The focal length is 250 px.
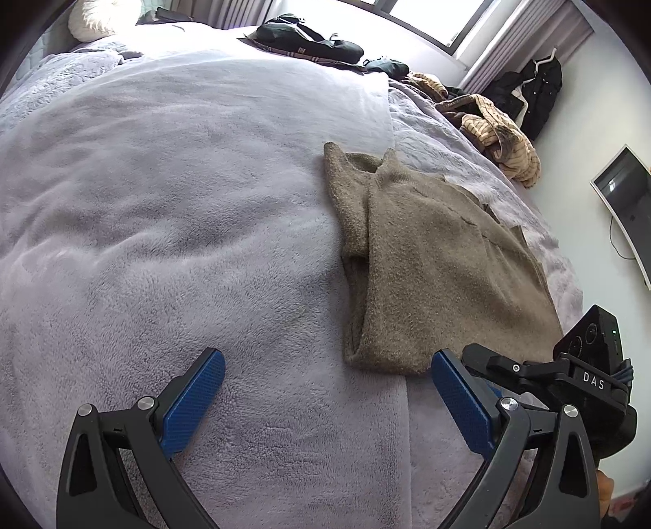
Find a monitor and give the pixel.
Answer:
(627, 195)

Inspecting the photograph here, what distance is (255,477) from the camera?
93 millimetres

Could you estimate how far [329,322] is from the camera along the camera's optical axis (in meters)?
0.16

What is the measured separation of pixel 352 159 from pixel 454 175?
23.9 centimetres

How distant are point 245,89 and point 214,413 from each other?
14.26 inches

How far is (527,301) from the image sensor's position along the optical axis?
277 mm

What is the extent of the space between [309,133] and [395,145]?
0.17 meters

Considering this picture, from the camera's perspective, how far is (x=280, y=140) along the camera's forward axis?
238mm

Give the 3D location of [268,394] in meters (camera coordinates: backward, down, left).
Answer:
(-0.121, 0.062, 0.031)

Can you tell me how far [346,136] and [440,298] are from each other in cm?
25.2

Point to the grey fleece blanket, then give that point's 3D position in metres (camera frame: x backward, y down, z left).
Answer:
[183,203], at (-0.153, -0.053, 0.103)

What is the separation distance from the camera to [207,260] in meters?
0.14

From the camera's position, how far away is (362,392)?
0.475 ft

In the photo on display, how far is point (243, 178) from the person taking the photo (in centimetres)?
18.7

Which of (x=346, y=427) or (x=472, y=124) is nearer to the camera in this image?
(x=346, y=427)

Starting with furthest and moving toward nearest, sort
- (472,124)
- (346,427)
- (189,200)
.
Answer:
(472,124) → (189,200) → (346,427)

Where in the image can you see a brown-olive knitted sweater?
(431, 260)

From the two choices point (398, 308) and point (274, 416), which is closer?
point (274, 416)

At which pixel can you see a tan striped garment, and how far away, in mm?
(500, 138), 540 mm

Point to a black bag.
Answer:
(313, 39)

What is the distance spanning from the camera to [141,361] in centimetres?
9.0

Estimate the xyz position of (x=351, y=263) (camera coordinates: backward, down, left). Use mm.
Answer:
(-189, -11, -18)
